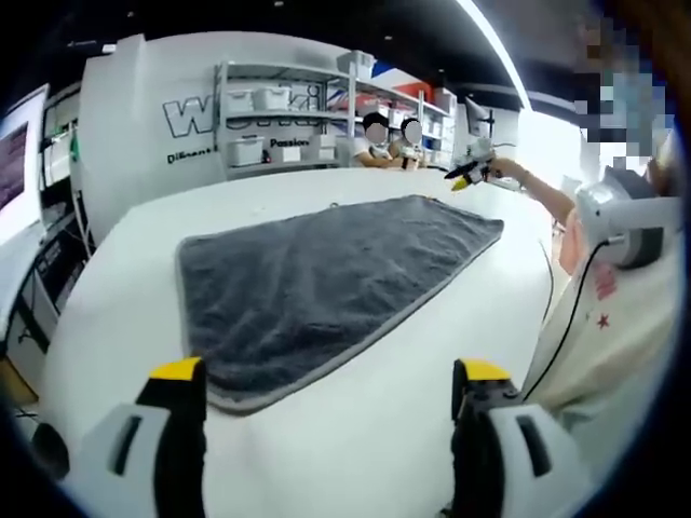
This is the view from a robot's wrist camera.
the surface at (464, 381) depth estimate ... 8 centimeters
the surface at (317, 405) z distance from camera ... 14 centimeters
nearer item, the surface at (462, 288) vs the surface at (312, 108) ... The surface at (462, 288)
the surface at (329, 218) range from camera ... 45 centimeters
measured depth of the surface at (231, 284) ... 25 centimeters
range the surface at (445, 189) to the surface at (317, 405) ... 103 centimeters
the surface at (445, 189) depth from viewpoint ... 93 centimeters
